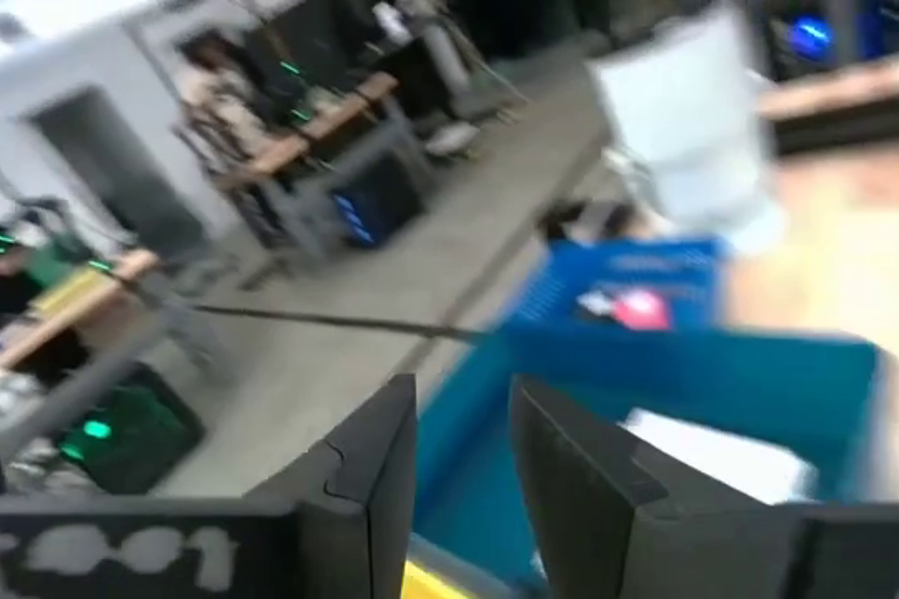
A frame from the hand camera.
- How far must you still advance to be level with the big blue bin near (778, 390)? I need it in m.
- 0.171 metres
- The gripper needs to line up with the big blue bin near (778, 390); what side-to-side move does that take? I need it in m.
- Right by 0.192 metres
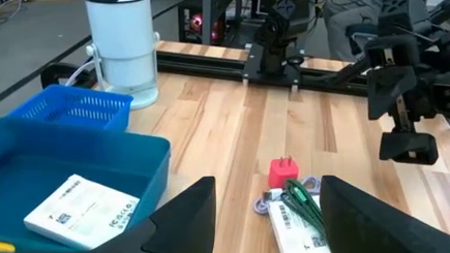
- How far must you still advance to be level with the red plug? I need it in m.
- 0.315 metres
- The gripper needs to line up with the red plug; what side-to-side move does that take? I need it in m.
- Right by 0.047 metres
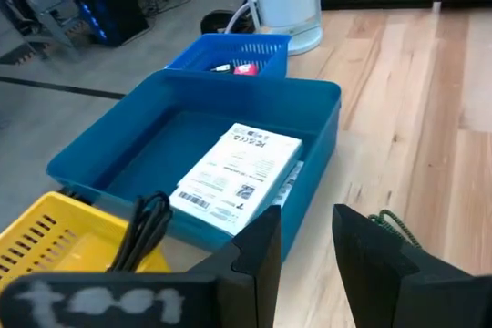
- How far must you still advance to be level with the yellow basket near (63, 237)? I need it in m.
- 0.156 metres
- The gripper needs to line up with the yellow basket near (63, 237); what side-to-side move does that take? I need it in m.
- Left by 0.232 metres
